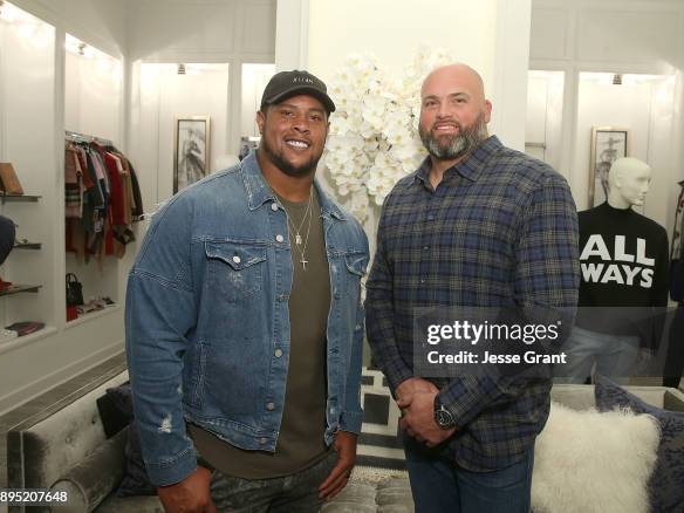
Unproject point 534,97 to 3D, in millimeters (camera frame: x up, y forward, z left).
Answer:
(1497, 5643, -1817)

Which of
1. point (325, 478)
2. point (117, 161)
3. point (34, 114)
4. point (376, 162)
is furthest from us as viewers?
point (117, 161)

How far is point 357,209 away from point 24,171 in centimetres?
332

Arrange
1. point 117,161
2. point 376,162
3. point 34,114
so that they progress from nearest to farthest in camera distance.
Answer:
point 376,162, point 34,114, point 117,161

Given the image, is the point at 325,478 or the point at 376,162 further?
the point at 376,162

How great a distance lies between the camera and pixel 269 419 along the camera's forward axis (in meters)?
1.26

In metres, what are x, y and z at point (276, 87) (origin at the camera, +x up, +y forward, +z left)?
(0.37, 1.31, 0.14)

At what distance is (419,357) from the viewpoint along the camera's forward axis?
54.4 inches

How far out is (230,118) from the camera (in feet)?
18.7

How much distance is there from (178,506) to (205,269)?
18.9 inches

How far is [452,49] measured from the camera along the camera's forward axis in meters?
2.26

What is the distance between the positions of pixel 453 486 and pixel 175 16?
5379 millimetres

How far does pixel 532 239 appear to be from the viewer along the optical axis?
1293 mm

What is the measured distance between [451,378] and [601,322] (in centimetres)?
176

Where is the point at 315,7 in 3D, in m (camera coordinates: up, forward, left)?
(0.95, 2.28, 0.10)

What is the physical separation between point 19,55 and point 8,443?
3.59m

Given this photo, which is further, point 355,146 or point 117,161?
point 117,161

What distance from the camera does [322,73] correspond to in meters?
2.29

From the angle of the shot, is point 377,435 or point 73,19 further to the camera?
point 73,19

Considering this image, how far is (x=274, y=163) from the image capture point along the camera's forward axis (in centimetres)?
131

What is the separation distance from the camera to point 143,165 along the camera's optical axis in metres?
6.04

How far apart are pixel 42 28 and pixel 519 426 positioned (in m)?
4.54

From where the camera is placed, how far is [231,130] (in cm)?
571
